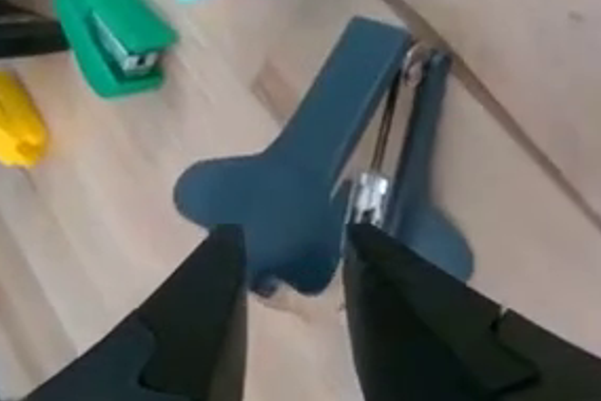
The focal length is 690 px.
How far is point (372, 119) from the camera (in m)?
0.13
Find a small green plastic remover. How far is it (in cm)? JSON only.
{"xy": [117, 32], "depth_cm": 18.8}
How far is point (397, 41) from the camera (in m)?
0.13
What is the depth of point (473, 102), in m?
0.13
